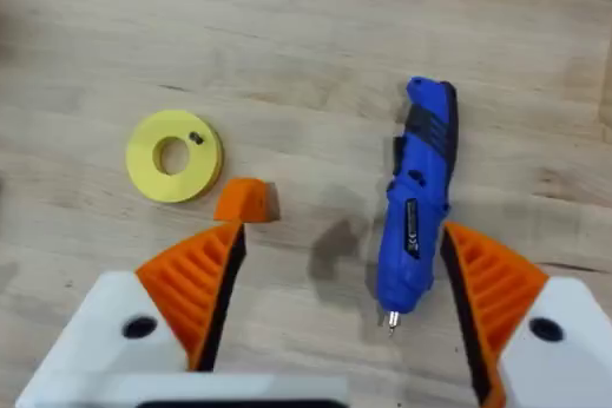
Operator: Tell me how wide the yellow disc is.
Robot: 9 cm
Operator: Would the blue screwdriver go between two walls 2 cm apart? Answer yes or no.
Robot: No
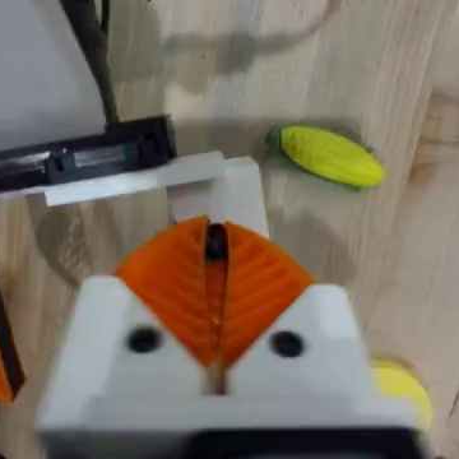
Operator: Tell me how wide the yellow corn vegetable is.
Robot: 3 cm
